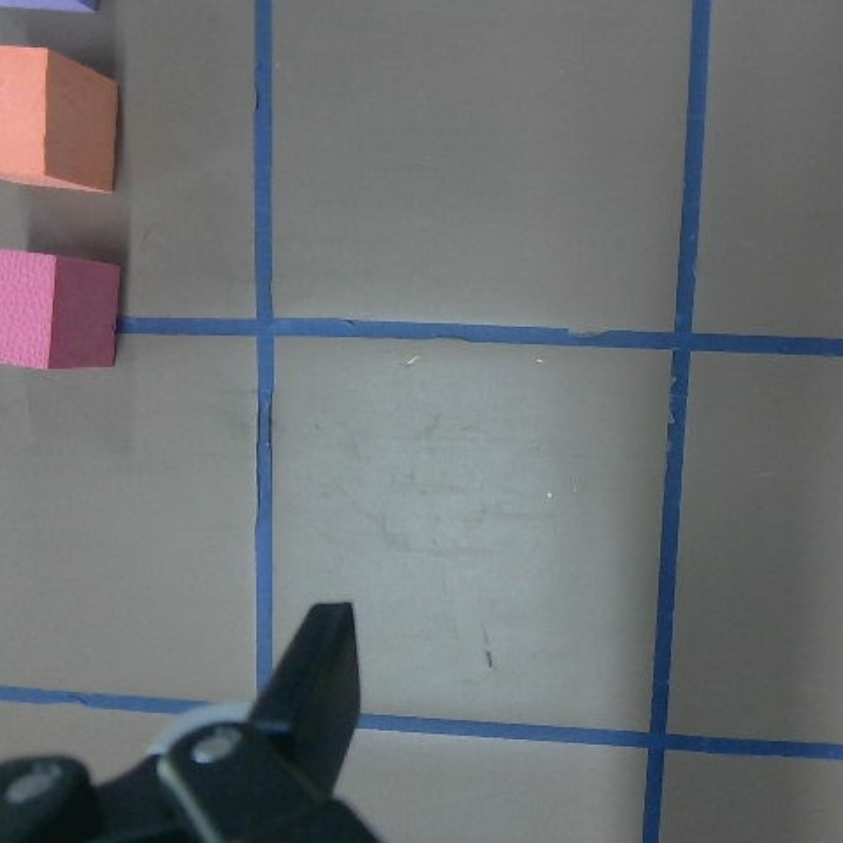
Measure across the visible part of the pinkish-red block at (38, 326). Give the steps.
True span ≈ 5.9 cm
Edges: (35, 368), (45, 254)
Span in pixels = sqrt((45 - 35)^2 + (368 - 254)^2) = 114 px
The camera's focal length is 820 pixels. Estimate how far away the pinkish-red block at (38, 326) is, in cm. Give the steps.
Distance from the camera = focal length * true span / span in pixels = 820 * 5.9 / 114 = 42.4 cm
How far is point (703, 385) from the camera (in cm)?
46.2
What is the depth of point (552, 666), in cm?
48.8
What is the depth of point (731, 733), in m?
0.486
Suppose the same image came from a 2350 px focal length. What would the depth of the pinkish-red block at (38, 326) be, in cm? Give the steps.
Distance from the camera = focal length * true span / span in pixels = 2350 * 5.9 / 114 = 121.6 cm
